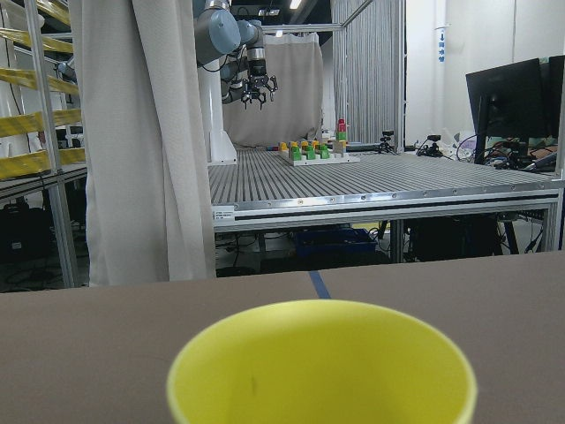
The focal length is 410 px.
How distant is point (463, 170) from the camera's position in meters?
1.347

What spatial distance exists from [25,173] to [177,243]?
4.307ft

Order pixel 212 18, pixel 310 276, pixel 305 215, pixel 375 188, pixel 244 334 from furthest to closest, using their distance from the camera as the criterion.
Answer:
1. pixel 212 18
2. pixel 375 188
3. pixel 305 215
4. pixel 310 276
5. pixel 244 334

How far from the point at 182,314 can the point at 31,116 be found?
193.1 cm

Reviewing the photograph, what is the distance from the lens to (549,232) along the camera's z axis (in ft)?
3.653

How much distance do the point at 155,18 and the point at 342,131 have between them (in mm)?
1154

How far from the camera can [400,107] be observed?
2.170 m

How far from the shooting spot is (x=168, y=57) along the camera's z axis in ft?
2.755

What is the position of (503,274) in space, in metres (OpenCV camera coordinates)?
(0.212, 0.058, 0.395)

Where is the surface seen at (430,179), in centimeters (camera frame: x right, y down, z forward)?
(43.4, -10.2, 121.1)

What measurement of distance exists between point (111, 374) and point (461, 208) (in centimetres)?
97.7

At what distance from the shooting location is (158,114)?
0.841 m

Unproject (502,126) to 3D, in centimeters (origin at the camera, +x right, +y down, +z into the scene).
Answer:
(100.4, -40.0, 187.3)

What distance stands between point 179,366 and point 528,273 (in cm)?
36.7

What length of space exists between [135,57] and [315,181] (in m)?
0.635

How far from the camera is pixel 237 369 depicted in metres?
0.179

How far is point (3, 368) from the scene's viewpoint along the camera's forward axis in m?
0.278

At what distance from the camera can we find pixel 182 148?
0.858 meters

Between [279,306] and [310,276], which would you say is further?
[310,276]

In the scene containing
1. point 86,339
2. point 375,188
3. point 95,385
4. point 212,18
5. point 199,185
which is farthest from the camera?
point 212,18

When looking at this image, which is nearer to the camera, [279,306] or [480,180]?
[279,306]

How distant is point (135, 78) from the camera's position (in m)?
0.870

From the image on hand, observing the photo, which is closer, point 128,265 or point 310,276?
point 310,276
